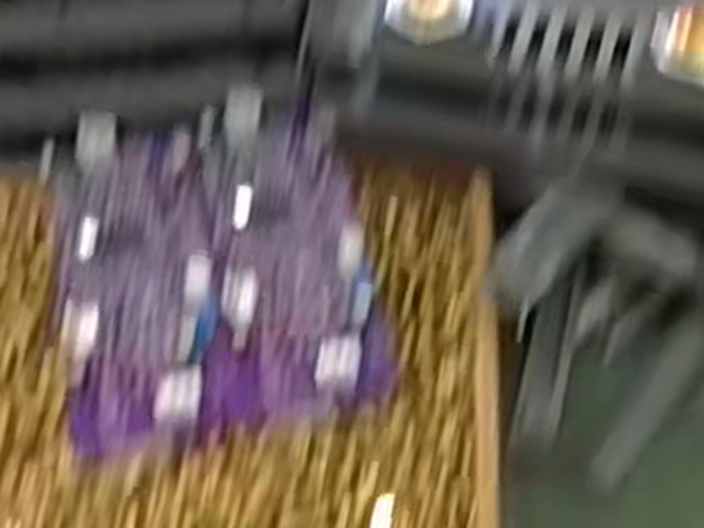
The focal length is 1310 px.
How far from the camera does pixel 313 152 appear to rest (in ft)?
1.477

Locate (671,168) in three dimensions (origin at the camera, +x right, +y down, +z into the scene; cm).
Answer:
(10.2, -3.1, 41.0)

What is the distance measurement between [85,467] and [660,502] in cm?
17.8

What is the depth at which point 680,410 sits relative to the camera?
0.430 meters

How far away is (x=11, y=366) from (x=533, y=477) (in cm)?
17.2

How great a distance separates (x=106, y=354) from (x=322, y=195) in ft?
0.286

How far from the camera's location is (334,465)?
39.9 centimetres

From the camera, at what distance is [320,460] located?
400mm

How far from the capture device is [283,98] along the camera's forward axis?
45.2cm

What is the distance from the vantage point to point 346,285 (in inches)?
16.36

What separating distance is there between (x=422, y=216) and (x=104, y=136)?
0.109 meters

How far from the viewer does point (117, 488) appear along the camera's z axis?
1.300 ft

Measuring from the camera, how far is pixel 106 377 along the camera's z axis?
1.338 ft

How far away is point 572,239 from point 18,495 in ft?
0.607

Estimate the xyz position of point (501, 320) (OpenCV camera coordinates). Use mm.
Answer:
(47, 18, 404)

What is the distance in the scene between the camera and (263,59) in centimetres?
45.0

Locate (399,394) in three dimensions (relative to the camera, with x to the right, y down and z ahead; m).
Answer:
(0.015, 0.041, 0.409)

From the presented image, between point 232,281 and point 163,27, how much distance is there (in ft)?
0.298
